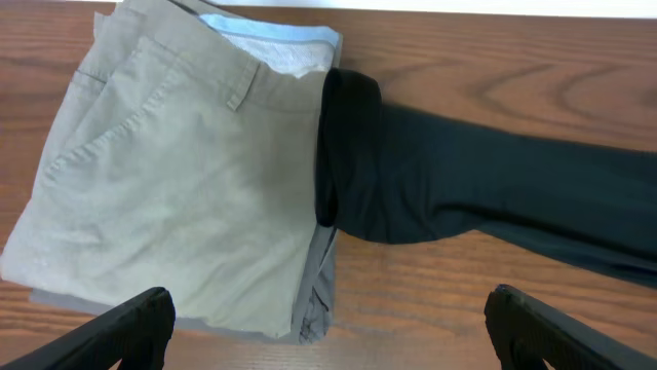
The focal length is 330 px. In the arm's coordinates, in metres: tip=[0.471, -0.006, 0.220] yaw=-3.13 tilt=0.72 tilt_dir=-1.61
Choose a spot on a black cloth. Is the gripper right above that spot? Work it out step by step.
Black cloth: pixel (425, 176)
Spot straight below the gripper: (317, 284)
Gap right in the image ≈ 0.105 m
Gap up in the image ≈ 0.104 m
Image right, in the arm's axes = (cos(yaw), sin(yaw)) = (cos(-3.13), sin(-3.13)) = (-1.000, -0.012)
Image up, in the arm's axes = (-sin(yaw), cos(yaw)) = (0.012, -1.000)
Move = gap right × image right + gap up × image up = 0.105 × (-1.000, -0.012) + 0.104 × (0.012, -1.000) = (-0.104, -0.105) m
Target = tip + move = (0.471, -0.006) + (-0.104, -0.105) = (0.367, -0.111) m
Length of the move = √((-0.104)² + (-0.105)²) = 0.148 m
Lined up (within 0.02 m)? 0.148 ≥ 0.02, so no
